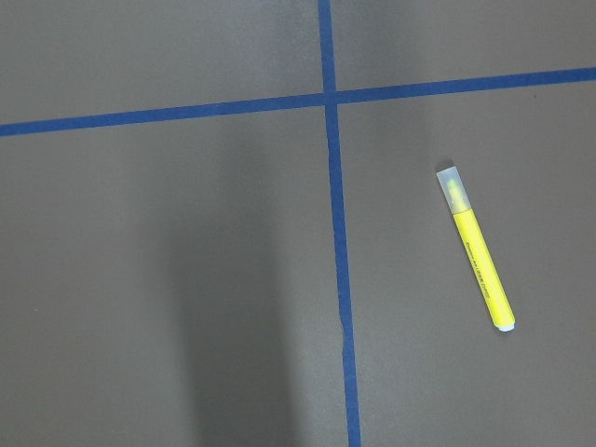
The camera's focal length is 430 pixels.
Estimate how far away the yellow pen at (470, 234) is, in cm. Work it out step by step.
True size ≈ 13.3 cm
Edges: (446, 169), (507, 330)
Size in the image = √((507 - 446)² + (330 - 169)²) = 172 px
Distance from the camera = focal length · true size / size in the image = 430 · 13.3 / 172 = 33.2 cm
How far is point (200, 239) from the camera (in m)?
0.361
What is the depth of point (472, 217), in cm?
33.3
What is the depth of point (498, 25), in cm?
33.9
